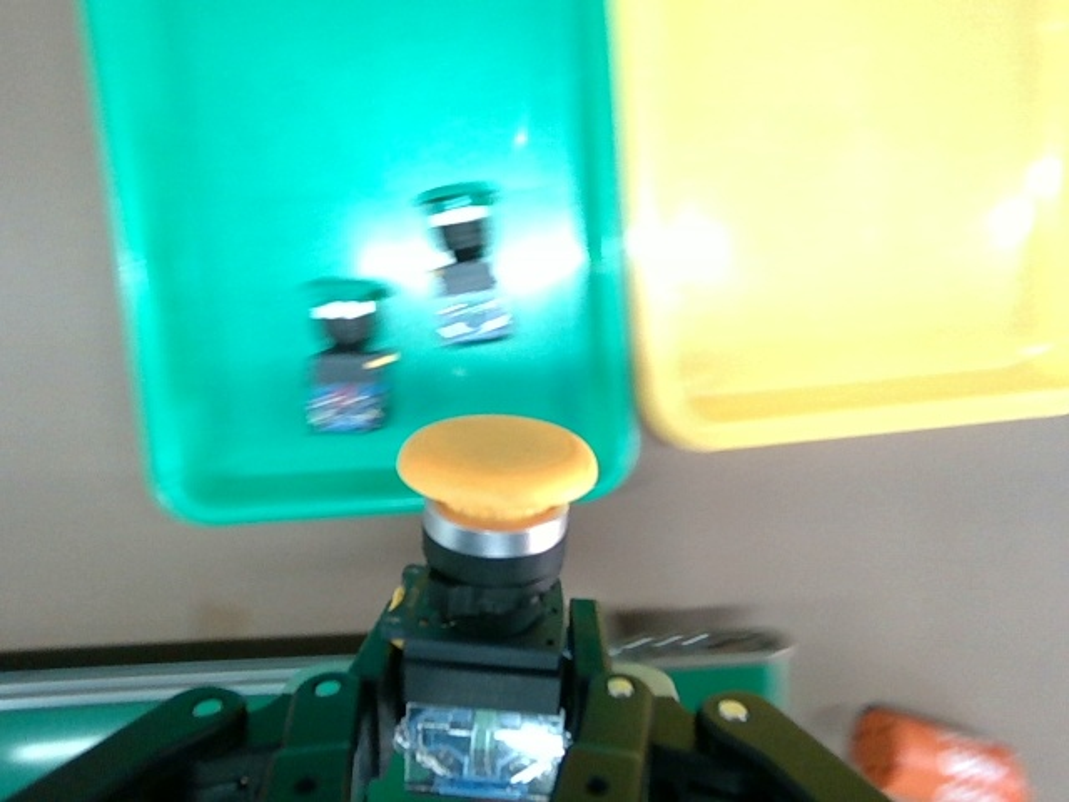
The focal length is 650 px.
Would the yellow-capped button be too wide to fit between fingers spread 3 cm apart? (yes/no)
Yes.

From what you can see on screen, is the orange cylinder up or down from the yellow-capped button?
Down.

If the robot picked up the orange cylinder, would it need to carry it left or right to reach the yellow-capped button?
Left.

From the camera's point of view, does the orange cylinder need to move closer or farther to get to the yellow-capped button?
Closer.

